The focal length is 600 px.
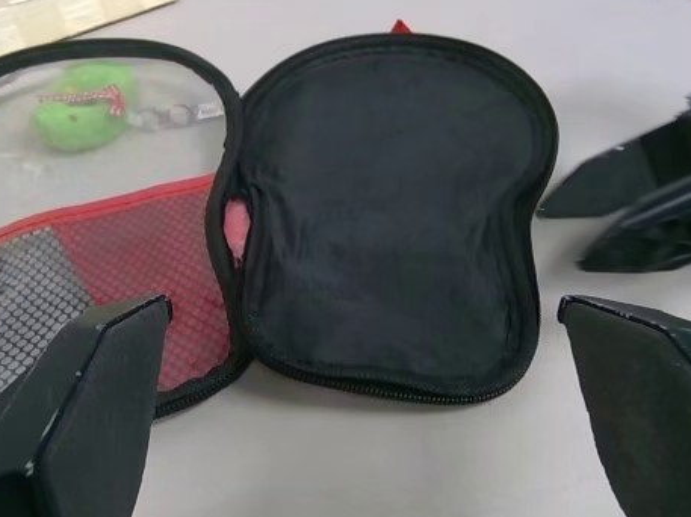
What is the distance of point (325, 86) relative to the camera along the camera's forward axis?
0.35 meters

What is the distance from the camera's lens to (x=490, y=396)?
0.21 metres

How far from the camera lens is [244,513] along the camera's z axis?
0.18 meters

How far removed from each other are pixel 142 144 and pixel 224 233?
0.10 metres

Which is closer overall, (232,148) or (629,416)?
(629,416)

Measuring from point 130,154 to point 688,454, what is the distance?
297 millimetres

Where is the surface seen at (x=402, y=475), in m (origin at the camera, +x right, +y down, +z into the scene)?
(0.018, 0.070, 0.190)

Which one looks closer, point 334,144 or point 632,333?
point 632,333

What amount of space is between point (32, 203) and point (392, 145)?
18.1 cm

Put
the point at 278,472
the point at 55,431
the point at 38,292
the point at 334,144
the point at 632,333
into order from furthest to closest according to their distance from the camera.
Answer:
the point at 334,144
the point at 38,292
the point at 278,472
the point at 632,333
the point at 55,431

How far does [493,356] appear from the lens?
0.22 meters

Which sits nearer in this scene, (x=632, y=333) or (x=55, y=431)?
(x=55, y=431)

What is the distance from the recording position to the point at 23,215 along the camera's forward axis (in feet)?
0.92

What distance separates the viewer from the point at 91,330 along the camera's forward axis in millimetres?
75

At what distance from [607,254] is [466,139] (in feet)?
0.34

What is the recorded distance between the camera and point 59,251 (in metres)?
0.26

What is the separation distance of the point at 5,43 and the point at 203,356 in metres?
0.31

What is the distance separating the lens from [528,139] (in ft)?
1.00

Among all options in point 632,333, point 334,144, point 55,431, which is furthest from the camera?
point 334,144

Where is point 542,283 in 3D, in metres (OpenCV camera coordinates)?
(0.079, 0.010, 0.245)

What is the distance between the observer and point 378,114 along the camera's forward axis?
0.33m

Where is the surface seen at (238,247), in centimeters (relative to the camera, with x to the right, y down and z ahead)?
(-4.7, -0.5, 25.5)

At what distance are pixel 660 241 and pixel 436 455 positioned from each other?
0.11 m
